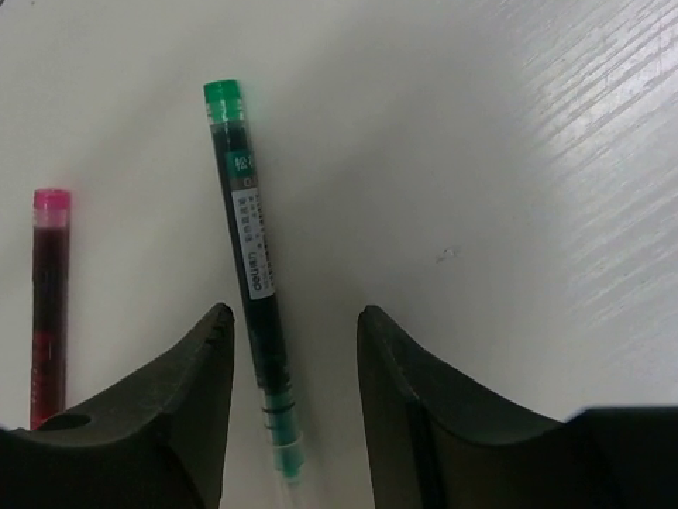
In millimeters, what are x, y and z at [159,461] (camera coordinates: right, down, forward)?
(-22, 25, 67)

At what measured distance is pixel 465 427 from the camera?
69 millimetres

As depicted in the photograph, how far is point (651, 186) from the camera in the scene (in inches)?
5.15

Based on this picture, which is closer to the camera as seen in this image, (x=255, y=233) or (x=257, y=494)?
(x=255, y=233)

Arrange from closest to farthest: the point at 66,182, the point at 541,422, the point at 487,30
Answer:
the point at 541,422, the point at 487,30, the point at 66,182

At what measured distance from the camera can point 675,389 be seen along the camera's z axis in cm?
13.9

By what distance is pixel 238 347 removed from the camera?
0.163 metres

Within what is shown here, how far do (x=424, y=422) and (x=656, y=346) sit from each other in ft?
0.299

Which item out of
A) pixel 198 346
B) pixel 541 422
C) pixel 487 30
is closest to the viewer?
pixel 541 422

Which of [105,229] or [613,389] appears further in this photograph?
[105,229]

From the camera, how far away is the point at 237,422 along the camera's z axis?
16.9 cm

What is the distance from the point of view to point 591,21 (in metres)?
0.126

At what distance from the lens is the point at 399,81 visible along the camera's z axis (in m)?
0.138

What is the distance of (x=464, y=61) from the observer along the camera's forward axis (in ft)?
0.438

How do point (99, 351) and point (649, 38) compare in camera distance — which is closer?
point (649, 38)

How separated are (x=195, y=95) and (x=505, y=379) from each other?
11.3 centimetres

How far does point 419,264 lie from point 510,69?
5.2 centimetres

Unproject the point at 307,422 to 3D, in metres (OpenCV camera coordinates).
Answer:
(-0.009, 0.048, 0.162)

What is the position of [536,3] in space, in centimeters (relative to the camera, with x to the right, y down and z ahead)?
(4.5, -5.8, 12.8)

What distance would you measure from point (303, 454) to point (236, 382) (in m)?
0.029

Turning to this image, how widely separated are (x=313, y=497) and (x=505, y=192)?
104 millimetres

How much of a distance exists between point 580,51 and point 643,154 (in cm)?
2.8

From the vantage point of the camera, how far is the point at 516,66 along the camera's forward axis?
0.431ft
